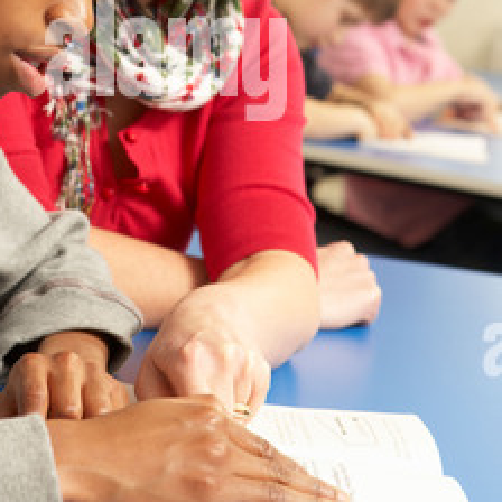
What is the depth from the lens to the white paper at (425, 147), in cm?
274.6
